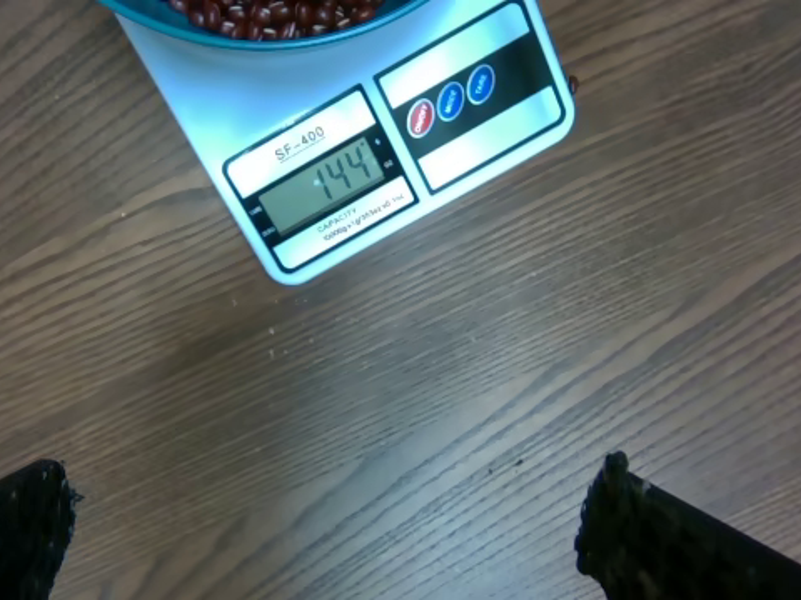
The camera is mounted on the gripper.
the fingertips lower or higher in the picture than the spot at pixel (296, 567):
Higher.
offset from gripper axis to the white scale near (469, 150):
Right by 5.7 cm and up by 2.8 cm.
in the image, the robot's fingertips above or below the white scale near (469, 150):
Below.
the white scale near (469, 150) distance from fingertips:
18.1 cm.
